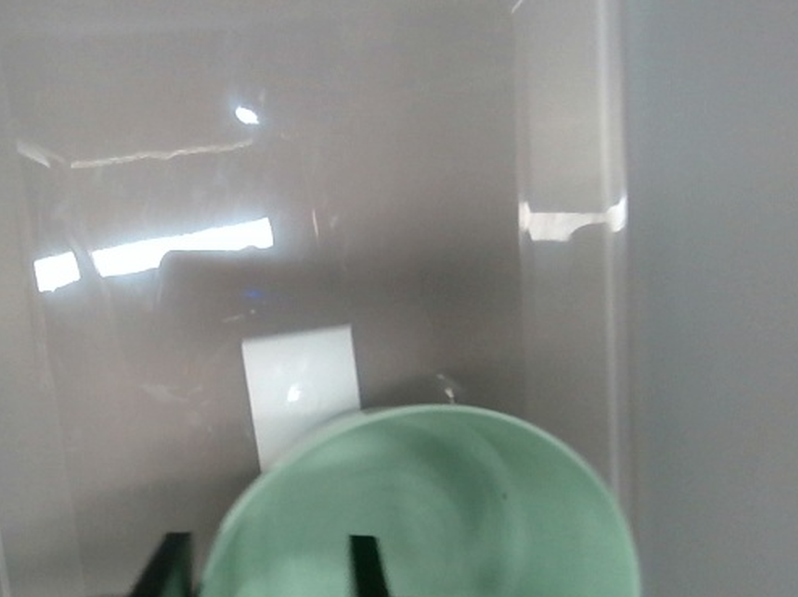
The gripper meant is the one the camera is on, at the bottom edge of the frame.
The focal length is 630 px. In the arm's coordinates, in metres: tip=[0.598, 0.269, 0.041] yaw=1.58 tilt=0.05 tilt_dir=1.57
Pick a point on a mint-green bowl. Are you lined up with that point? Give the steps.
Mint-green bowl: at (499, 530)
Spot straight below the gripper: (271, 535)
Offset right in the image ≈ 0.076 m
Offset up in the image ≈ -0.002 m
Image right, in the arm's axes = (cos(yaw), sin(yaw)) = (cos(1.58), sin(1.58)) = (-0.009, 1.000)
Image up, in the arm's axes = (-sin(yaw), cos(yaw)) = (-1.000, -0.009)
Move = offset right · image right + offset up · image up = 0.076 · (-0.009, 1.000) + (-0.002) · (-1.000, -0.009) = (0.001, 0.076) m
Goal = tip + move = (0.598, 0.269) + (0.001, 0.076) = (0.599, 0.345) m
Length of the move = √(0.001² + 0.076²) = 0.076 m
Lined up (within 0.02 m)? 0.076 ≥ 0.02, so no
